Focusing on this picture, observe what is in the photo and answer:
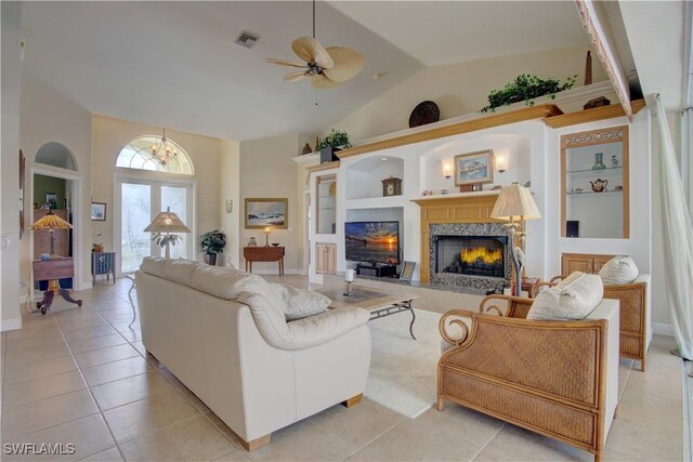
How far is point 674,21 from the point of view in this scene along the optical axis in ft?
7.01

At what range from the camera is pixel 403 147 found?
5.91 m

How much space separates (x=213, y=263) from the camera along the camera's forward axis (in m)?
9.30

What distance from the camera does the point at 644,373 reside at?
2.78 metres

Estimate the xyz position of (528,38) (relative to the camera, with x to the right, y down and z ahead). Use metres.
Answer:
(2.47, -2.61, 4.61)

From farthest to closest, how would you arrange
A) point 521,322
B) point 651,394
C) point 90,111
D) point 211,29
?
point 90,111 > point 211,29 > point 651,394 > point 521,322

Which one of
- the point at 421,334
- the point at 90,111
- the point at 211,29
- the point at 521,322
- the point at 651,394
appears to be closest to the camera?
the point at 521,322

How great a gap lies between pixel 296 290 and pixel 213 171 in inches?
340

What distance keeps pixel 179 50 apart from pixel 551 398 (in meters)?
6.11

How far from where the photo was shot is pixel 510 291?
3.80 metres

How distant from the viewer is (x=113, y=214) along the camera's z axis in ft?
26.6

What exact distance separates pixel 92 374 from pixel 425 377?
2676 millimetres

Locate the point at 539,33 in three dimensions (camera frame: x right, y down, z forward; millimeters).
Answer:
(2521, -2585, 4430)

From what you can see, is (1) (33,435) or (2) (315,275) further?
(2) (315,275)

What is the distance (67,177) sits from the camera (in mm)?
6340

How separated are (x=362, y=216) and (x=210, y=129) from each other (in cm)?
430

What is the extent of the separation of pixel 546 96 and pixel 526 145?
2.34ft

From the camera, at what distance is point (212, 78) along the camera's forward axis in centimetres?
599

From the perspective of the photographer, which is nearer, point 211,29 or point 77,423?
point 77,423

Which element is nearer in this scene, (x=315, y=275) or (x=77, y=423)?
(x=77, y=423)

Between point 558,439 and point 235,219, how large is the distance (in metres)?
8.56

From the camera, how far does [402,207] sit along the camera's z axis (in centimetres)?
617

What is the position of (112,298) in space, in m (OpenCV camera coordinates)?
(-4.01, 1.15, 5.80)
